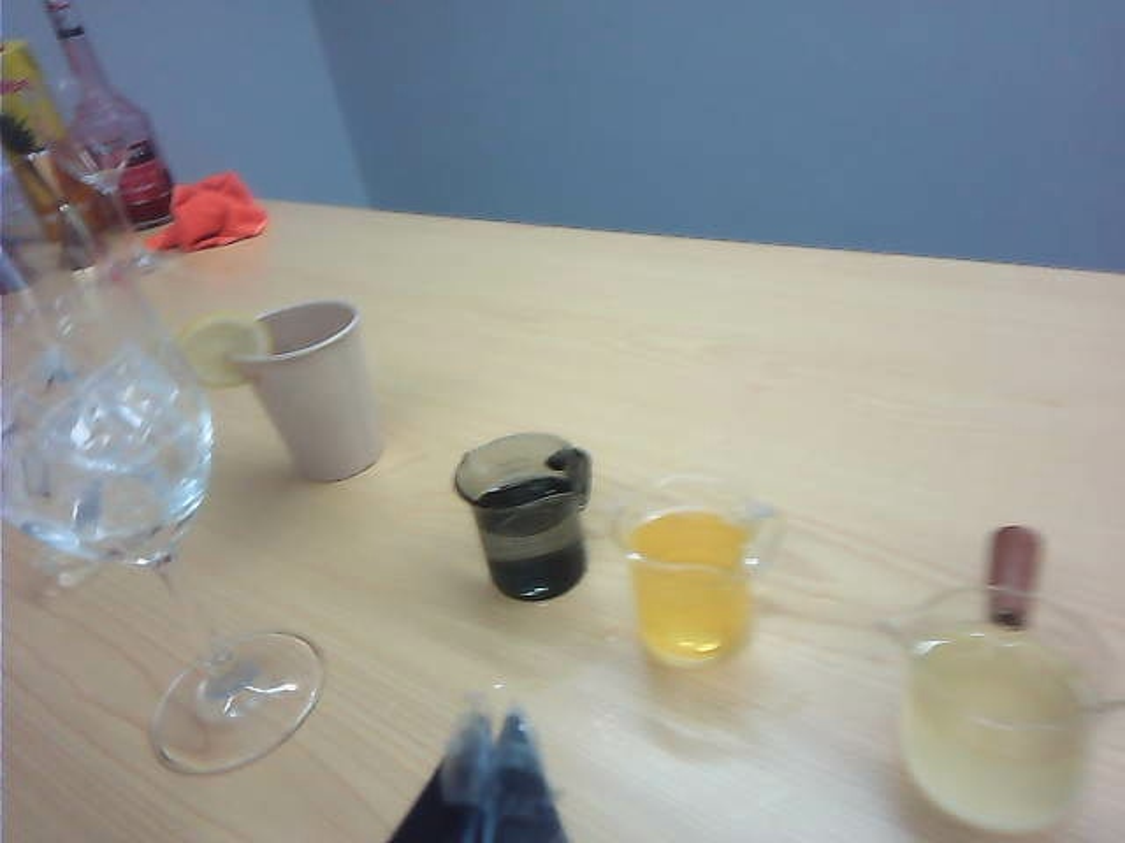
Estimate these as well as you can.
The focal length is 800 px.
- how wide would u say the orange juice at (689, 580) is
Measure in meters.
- 0.045 meters
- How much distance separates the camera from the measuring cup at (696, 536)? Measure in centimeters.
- 34.1 centimeters
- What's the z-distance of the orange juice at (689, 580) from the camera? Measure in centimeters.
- 31.2 centimeters
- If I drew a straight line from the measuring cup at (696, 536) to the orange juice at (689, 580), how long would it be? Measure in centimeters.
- 3.3 centimeters
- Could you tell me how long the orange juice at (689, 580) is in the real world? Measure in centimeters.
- 6.4 centimeters
